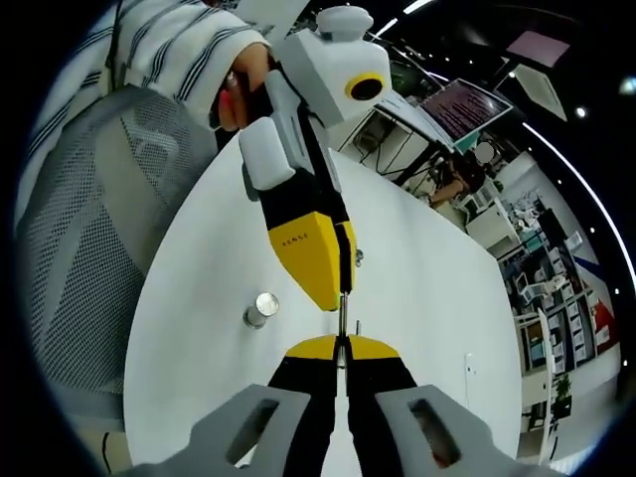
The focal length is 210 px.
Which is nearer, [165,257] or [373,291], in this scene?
[165,257]

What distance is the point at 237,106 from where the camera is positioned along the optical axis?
111 mm

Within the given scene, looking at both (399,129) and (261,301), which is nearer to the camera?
(261,301)

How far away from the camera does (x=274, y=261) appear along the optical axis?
0.258 metres

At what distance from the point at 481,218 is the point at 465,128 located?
3.126 m

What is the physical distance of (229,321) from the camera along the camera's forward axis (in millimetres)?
193

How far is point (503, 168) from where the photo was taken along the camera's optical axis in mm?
3965

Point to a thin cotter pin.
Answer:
(341, 320)

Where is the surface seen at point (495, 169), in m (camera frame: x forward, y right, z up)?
(4.159, 4.437, 1.999)

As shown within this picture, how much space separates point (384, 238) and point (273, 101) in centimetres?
34.5

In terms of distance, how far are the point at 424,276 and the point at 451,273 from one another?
138mm

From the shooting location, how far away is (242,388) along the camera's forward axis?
0.530ft

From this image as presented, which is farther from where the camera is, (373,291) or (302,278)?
(373,291)

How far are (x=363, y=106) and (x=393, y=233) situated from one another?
12.61 inches

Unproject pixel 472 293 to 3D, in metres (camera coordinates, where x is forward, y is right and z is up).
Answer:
(0.500, 0.409, -0.146)

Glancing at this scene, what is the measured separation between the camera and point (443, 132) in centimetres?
48.1

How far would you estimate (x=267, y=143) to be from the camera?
8.5cm

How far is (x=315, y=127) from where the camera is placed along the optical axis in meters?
0.134
